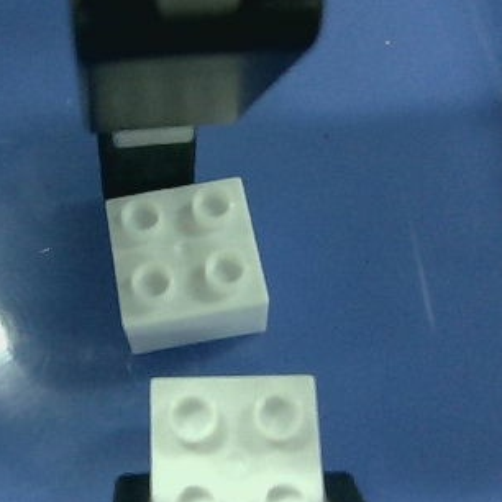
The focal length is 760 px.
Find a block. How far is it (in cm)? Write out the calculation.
Location: (237, 470)
Endpoints: (151, 466), (320, 463)
Size in the image = sqrt((320 - 151)**2 + (466 - 463)**2) = 169 px
Actual size ~ 3.1 cm
Depth = focal length * actual size / size in the image = 760 * 3.1 / 169 = 13.9 cm
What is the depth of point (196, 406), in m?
0.146
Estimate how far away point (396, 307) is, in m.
0.182
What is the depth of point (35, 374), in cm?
18.3
